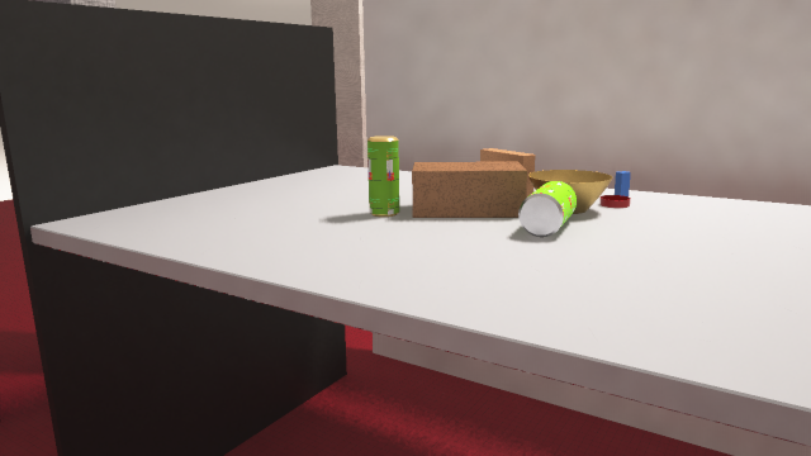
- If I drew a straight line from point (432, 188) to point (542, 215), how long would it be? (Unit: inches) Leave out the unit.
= 8
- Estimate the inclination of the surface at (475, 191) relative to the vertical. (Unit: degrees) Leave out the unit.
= 0
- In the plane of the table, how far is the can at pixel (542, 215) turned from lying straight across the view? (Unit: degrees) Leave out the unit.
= 65
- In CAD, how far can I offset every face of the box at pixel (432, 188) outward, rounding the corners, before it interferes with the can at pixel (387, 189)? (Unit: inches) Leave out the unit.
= 1
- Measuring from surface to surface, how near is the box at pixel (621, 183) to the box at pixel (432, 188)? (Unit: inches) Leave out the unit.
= 8
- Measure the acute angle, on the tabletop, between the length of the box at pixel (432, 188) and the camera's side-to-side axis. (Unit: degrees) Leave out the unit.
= 3
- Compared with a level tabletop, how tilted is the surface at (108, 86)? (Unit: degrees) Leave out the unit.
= 90
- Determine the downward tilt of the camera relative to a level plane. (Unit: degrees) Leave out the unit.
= 14
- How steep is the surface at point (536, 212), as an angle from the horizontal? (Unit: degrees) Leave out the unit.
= 90
